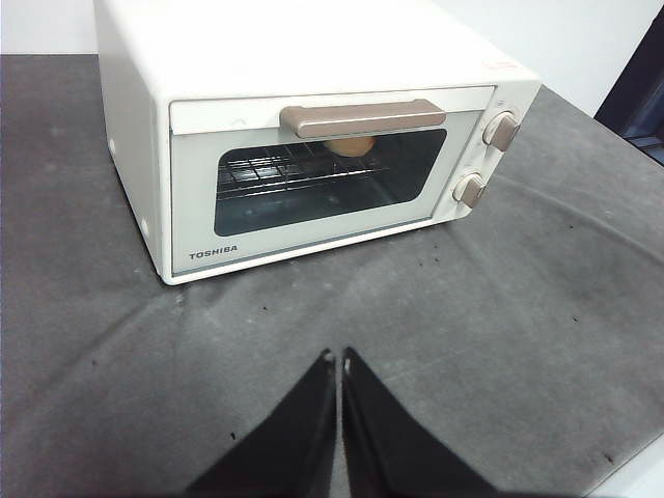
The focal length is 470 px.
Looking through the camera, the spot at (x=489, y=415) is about 41.2 cm away.
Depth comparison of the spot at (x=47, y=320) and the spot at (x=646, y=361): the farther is the spot at (x=646, y=361).
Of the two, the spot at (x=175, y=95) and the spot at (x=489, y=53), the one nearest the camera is the spot at (x=175, y=95).
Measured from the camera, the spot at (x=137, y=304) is 40.5 cm away.
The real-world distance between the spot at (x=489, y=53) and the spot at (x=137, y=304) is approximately 40.3 cm.
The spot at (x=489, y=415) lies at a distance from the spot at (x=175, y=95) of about 35.3 cm.
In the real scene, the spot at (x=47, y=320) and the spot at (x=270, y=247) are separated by 18.7 cm, point to point.
